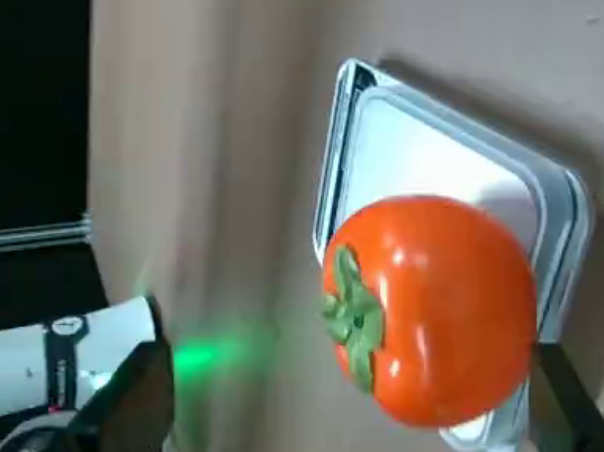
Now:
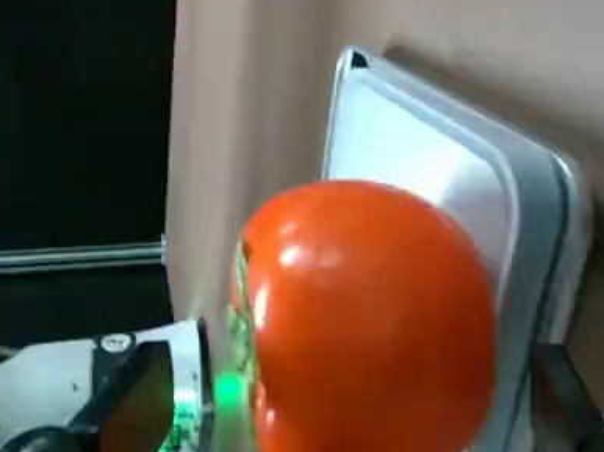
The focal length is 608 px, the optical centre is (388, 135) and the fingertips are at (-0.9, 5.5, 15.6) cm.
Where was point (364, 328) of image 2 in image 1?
[456, 308]
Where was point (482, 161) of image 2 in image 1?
[513, 176]
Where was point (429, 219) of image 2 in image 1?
[487, 225]
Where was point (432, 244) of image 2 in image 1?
[496, 244]
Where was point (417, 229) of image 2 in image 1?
[482, 233]
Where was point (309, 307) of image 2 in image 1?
[419, 294]
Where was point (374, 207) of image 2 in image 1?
[453, 219]
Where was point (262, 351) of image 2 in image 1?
[387, 326]
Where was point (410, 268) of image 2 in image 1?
[485, 262]
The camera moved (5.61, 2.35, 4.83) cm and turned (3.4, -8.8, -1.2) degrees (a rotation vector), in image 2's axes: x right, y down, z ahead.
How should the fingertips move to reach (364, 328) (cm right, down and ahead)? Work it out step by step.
Match in image 1: (456, 308)
Lens distortion: small
Corrected for the turn = (456, 308) rotated by (-3.4, 8.8, 1.2) degrees = (551, 356)
Shift in x = 551 - 364 = 187 px
Pixels from centre = 551 - 388 = 163 px
Depth = (focal length * move right - pixels from centre * move ahead) / shift = (608 * 5.61 - 163 * 4.83) / 187 = (3410.88 - 787.29) / 187 = 2623.59 / 187 = 14.0 cm
Right of the camera = (x - centre x) * depth / focal length = (364 - 388) * 14.0 / 608 = -0.6 cm
Down from the camera = (y - centre y) * depth / focal length = (328 - 135) * 14.0 / 608 = 4.4 cm
Offset = (right, down, depth) - fingertips = (-0.6, 4.4, 14.0) - (-0.9, 5.5, 15.6) = (0.3, -1.1, -1.6) cm
Between the fingers? maybe
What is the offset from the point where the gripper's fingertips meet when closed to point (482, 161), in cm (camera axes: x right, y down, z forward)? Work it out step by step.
Match in image 1: (513, 176)
Lens distortion: small
Corrected for the turn = (513, 176) rotated by (-3.4, 8.8, 1.2) degrees = (614, 219)
Shift in x = 614 - 482 = 132 px
Pixels from centre = 614 - 388 = 226 px
Depth = (focal length * move right - pixels from centre * move ahead) / shift = (608 * 5.61 - 226 * 4.83) / 132 = (3410.88 - 1091.58) / 132 = 2319.3 / 132 = 17.6 cm
Right of the camera = (x - centre x) * depth / focal length = (482 - 388) * 17.6 / 608 = 2.7 cm
Down from the camera = (y - centre y) * depth / focal length = (161 - 135) * 17.6 / 608 = 0.8 cm
Offset = (right, down, depth) - fingertips = (2.7, 0.8, 17.6) - (-0.9, 5.5, 15.6) = (3.6, -4.7, 2.0) cm
Between the fingers? no
